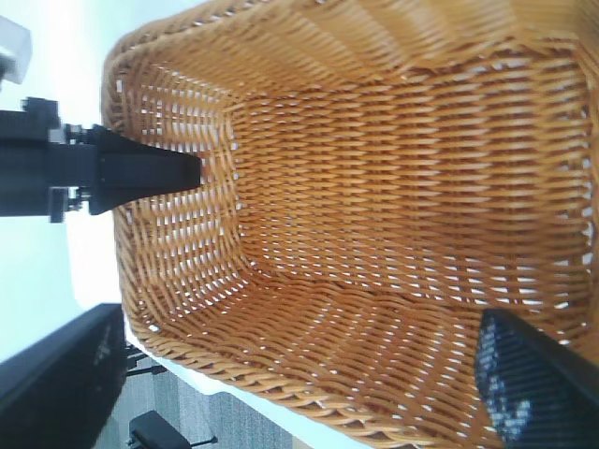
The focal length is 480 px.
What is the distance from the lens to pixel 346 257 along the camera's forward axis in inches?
10.95

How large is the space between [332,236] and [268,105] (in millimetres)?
93

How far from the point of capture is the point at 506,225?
215 mm

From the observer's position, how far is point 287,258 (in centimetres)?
30.9

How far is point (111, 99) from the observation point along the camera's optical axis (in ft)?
0.906

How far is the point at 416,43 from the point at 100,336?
16.9cm

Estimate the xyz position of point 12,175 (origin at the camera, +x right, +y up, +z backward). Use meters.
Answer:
(-0.132, 0.018, -0.221)

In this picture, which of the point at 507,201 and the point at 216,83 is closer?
the point at 507,201

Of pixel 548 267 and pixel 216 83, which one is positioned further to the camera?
pixel 216 83

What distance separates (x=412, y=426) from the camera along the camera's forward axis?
7.16 inches

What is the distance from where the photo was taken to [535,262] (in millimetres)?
209

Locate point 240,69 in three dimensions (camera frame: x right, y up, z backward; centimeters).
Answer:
(-3.4, 8.0, -26.5)

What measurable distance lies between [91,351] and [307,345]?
15.4 centimetres

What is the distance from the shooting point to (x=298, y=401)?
0.691ft

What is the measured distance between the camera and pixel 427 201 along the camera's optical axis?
24.0cm

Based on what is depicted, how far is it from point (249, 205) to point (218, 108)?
6.7 centimetres

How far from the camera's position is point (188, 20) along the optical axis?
22.6 cm

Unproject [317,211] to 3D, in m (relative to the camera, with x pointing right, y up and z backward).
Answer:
(0.009, 0.001, -0.288)

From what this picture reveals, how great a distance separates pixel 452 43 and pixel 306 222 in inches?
5.30

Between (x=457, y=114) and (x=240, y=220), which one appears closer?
(x=457, y=114)

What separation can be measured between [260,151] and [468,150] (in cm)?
13.7
